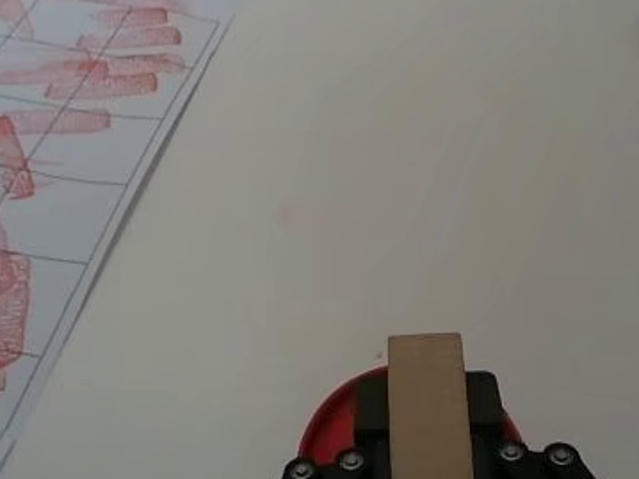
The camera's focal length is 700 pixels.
Question: depth from camera for the spot at 472,15
Answer: approx. 12.8 inches

Question: Can you tell how far the spot at 429,70 is from the camera?
Answer: approx. 11.9 inches

Question: The spot at 335,16 from the spot at 472,15, distance?
Answer: approx. 2.6 inches

Question: Work out how far the spot at 2,98 is from the camera's viewpoint.
Answer: approx. 11.2 inches

Question: Tell me how far into the scene the spot at 575,403 sits, measured from the camera.
Answer: approx. 8.4 inches

Question: Work out how far the spot at 575,403 is from the spot at 429,70.
Answer: approx. 6.2 inches

Question: Where along the depth axis is the spot at 148,381, counting from the camera?
Answer: approx. 8.6 inches

Question: How far is the spot at 148,381 to the spot at 378,8?
Answer: approx. 7.9 inches

